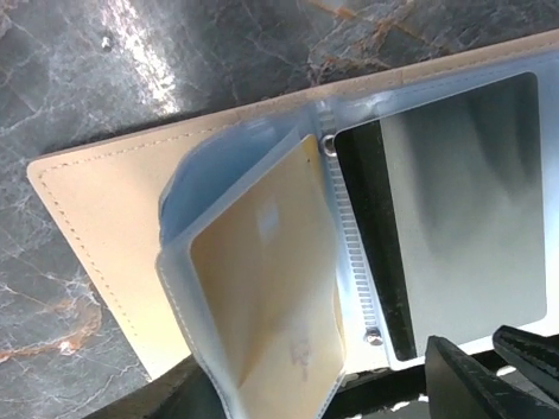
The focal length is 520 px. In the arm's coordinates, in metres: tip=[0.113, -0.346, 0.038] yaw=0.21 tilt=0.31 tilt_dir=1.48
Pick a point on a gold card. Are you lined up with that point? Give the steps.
Gold card: at (270, 297)
Going straight down, the gripper lands at: (327, 336)
Gap right in the image ≈ -0.015 m
Gap up in the image ≈ 0.026 m
Image right, in the arm's axes = (cos(yaw), sin(yaw)) = (cos(0.21), sin(0.21)) = (0.978, 0.208)
Image up, in the arm's axes = (-sin(yaw), cos(yaw)) = (-0.208, 0.978)
Move = gap right × image right + gap up × image up = -0.015 × (0.978, 0.208) + 0.026 × (-0.208, 0.978) = (-0.020, 0.022) m
Goal = tip + move = (0.113, -0.346) + (-0.020, 0.022) = (0.093, -0.324) m
Length of the move = √((-0.020)² + 0.022²) = 0.030 m
Lined up (within 0.02 m)? 0.030 ≥ 0.02, so no
